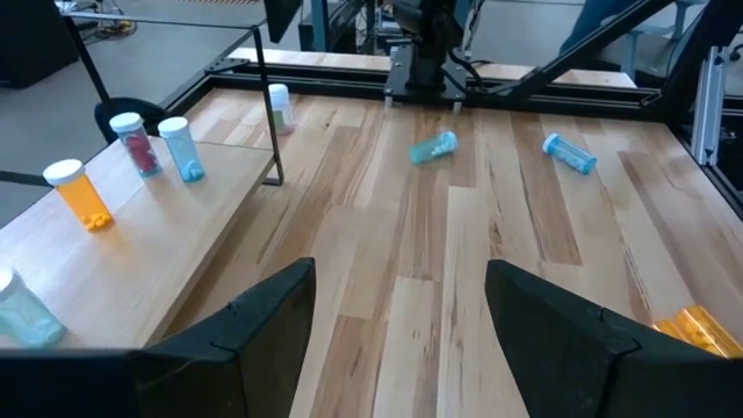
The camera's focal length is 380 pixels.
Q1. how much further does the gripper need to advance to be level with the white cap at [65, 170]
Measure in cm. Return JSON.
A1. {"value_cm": 19.7}

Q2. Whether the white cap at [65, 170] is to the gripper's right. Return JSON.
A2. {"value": false}

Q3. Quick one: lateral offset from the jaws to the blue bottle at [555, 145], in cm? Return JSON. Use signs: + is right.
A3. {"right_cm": 22.2}

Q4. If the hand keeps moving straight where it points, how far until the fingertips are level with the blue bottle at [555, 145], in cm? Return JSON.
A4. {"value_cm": 38.6}

